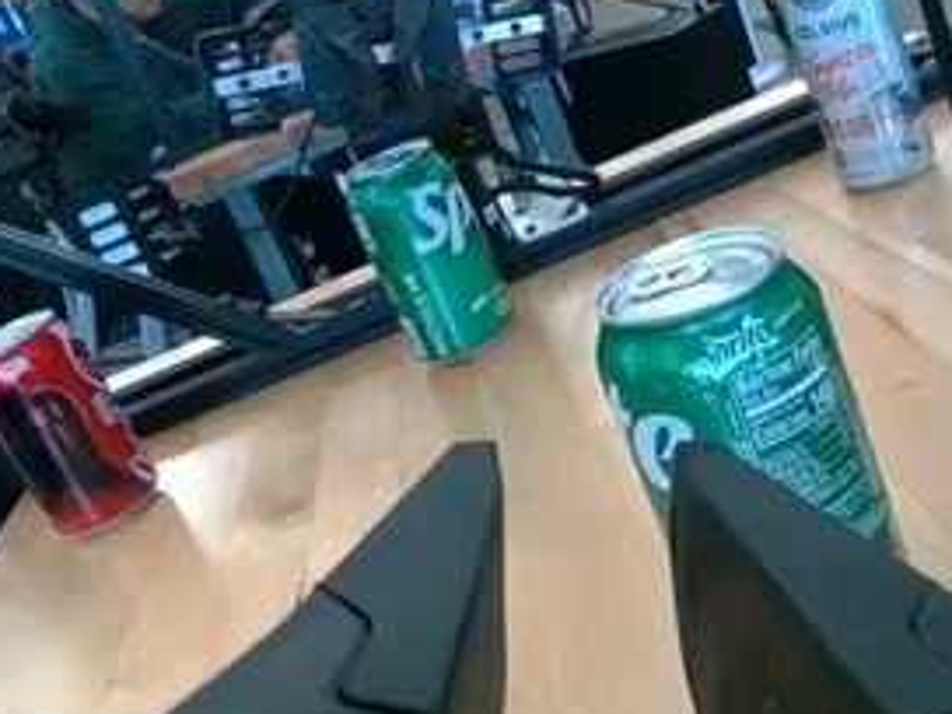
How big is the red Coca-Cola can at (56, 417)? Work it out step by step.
True size ~ 12.4 cm
Edges: (4, 330), (118, 519)
Size in the image = sqrt((118 - 4)**2 + (519 - 330)**2) = 221 px
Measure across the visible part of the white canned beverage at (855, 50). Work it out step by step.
True size ~ 5.4 cm
Edges: (803, 66), (900, 38)
Size in the image = sqrt((900 - 803)**2 + (66 - 38)**2) = 101 px
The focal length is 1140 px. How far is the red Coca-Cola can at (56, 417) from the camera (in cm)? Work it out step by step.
Depth = focal length * true size / size in the image = 1140 * 12.4 / 221 = 64.0 cm
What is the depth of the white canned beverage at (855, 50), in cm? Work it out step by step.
Depth = focal length * true size / size in the image = 1140 * 5.4 / 101 = 61.0 cm
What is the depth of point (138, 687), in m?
0.48
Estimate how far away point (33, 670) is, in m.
0.53
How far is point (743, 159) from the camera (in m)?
0.76
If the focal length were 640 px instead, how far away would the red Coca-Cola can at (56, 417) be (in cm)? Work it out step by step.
Depth = focal length * true size / size in the image = 640 * 12.4 / 221 = 35.9 cm
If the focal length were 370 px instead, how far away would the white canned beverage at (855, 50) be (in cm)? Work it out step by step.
Depth = focal length * true size / size in the image = 370 * 5.4 / 101 = 19.8 cm
